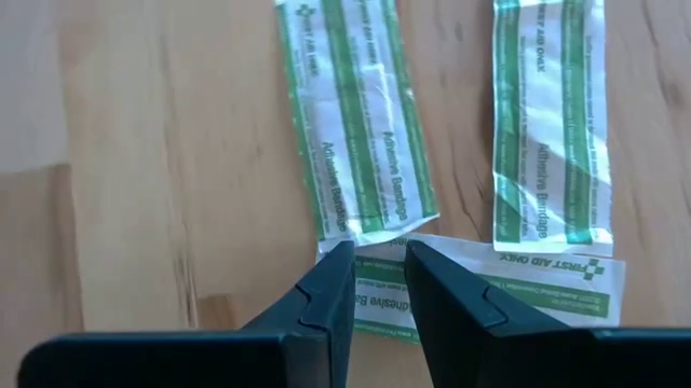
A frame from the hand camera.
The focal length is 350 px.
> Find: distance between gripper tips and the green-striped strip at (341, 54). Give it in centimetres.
about 6.3 centimetres
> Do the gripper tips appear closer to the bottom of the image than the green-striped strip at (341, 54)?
yes
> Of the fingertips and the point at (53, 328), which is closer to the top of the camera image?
the fingertips
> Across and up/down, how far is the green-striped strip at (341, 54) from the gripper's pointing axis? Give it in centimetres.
left 1.4 centimetres, up 5.8 centimetres
